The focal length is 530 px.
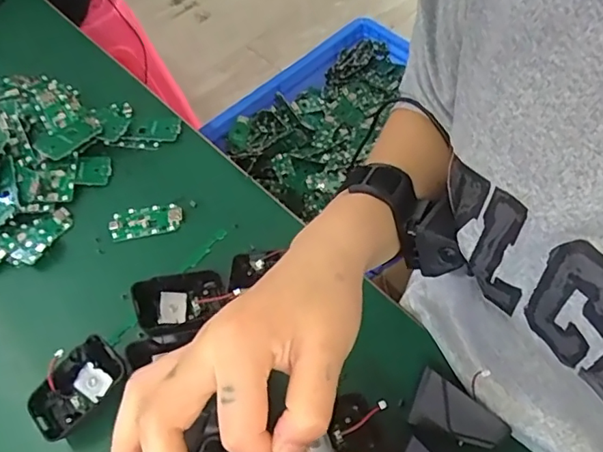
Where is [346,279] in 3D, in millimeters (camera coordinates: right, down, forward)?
(23, 27, 270)

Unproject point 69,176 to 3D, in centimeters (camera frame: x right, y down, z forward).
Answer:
(-22.0, -4.7, 52.2)

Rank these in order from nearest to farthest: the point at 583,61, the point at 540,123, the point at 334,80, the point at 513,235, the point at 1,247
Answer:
the point at 583,61 < the point at 540,123 < the point at 513,235 < the point at 1,247 < the point at 334,80

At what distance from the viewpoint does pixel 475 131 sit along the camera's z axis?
27.3cm

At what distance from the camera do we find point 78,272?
47.3 centimetres

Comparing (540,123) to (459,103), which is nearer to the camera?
(540,123)

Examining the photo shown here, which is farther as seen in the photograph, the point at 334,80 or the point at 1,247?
the point at 334,80

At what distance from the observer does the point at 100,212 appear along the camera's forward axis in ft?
1.66

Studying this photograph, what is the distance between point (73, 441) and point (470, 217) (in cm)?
32.0

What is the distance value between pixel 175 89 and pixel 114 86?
0.74 m

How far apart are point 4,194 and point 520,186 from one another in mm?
458

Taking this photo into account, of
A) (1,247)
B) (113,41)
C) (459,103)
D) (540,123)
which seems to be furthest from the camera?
(113,41)

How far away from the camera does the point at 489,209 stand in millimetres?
269

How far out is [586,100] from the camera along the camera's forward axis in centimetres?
20.9

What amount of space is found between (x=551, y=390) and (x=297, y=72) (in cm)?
76.8

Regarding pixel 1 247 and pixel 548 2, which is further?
pixel 1 247

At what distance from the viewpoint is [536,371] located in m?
0.33

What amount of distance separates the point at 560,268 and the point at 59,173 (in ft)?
1.49

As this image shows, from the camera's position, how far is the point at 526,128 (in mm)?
239

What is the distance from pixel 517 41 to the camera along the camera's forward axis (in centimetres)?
23.6

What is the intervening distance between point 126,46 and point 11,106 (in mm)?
684

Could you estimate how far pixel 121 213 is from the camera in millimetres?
501

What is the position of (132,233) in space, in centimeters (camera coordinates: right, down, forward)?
(-15.2, 0.6, 49.0)
